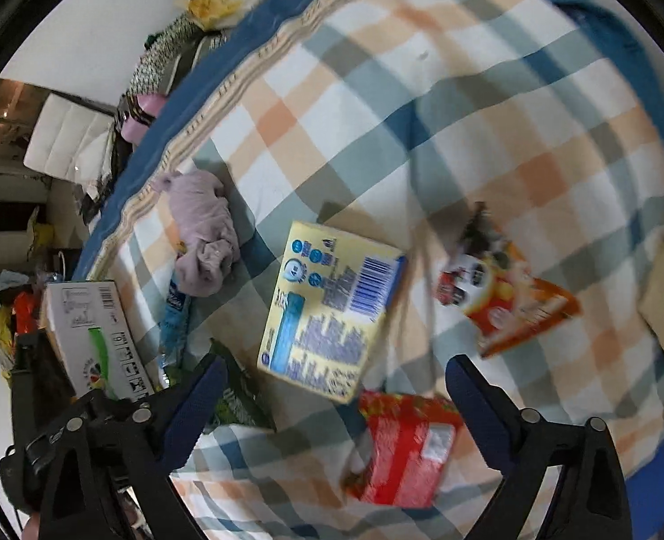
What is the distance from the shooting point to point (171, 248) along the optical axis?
0.229 m

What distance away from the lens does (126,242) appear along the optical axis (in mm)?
258

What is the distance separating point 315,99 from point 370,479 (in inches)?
10.73

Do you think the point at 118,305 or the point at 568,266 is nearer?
the point at 568,266

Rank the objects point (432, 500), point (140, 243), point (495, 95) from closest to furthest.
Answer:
point (495, 95) < point (432, 500) < point (140, 243)

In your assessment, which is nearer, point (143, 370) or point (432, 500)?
point (432, 500)

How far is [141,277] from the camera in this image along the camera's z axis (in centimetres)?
24.7

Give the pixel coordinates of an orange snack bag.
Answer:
(512, 288)

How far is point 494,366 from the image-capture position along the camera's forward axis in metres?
0.159

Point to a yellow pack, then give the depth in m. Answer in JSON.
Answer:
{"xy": [328, 306], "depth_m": 0.162}

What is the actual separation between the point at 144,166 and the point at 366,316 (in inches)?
11.64

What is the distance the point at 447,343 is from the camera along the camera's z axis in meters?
0.168

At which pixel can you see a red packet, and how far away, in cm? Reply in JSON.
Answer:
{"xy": [404, 449], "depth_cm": 15.8}

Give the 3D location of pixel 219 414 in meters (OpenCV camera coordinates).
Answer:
(-0.086, 0.109, 0.177)

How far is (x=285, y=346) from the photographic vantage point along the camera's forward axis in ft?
0.544

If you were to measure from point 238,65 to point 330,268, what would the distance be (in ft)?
0.683

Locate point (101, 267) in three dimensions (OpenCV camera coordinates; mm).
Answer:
(-321, -7, 285)

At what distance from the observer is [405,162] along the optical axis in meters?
0.152

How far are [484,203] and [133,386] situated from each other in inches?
15.39

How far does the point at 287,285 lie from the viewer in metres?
0.167
